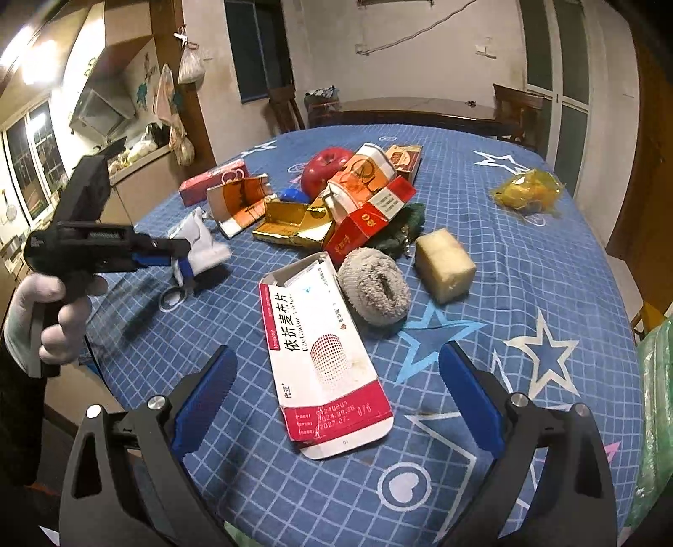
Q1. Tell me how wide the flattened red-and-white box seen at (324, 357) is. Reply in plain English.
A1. Edge to edge, the flattened red-and-white box seen at (324, 357) spans 0.053 m.

